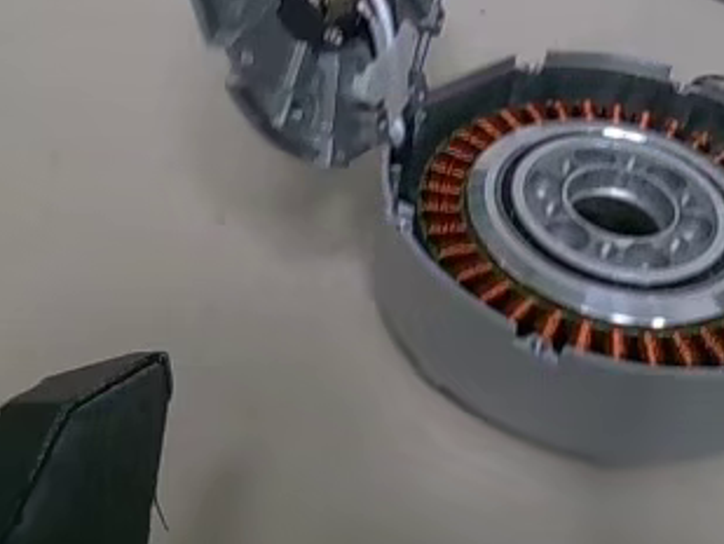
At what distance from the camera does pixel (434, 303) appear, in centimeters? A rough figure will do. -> Roughly 13 centimetres.
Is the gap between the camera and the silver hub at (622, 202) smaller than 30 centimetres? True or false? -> True.
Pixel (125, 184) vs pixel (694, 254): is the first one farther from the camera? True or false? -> True.
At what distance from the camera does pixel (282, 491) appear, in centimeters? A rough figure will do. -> Roughly 13 centimetres.
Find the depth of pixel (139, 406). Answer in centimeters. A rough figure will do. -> Roughly 9 centimetres.
